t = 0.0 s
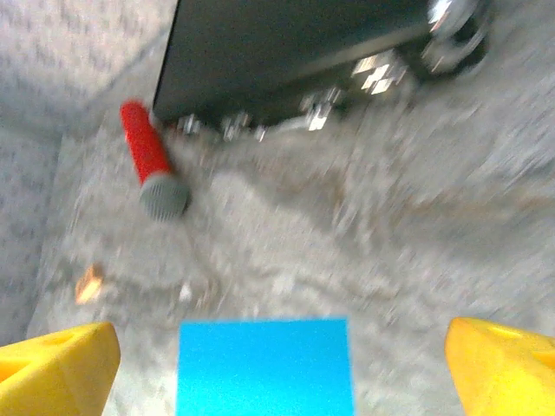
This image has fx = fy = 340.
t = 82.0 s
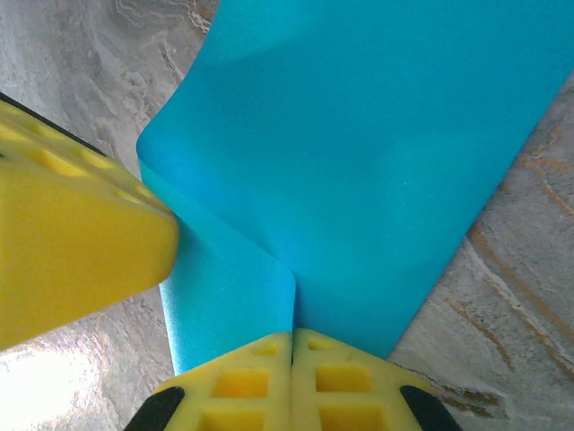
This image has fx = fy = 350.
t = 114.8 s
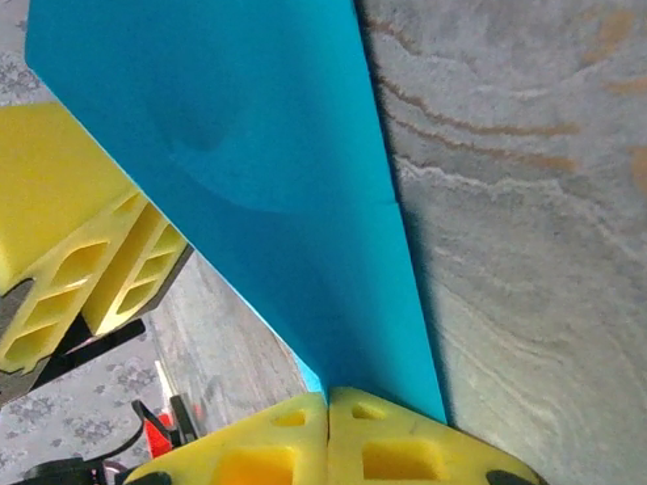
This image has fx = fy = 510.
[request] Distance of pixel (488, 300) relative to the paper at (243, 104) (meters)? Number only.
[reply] 0.050
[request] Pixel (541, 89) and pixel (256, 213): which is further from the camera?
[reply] pixel (256, 213)
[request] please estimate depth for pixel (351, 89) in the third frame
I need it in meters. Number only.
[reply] 0.078
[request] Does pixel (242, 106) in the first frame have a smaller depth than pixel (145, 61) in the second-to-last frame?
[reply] no
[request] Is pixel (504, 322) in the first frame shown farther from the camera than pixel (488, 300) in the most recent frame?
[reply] yes
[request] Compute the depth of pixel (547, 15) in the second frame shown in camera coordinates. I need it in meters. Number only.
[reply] 0.068
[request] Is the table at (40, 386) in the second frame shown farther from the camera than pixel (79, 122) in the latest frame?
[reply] yes
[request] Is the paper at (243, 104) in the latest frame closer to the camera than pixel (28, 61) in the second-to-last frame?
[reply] yes
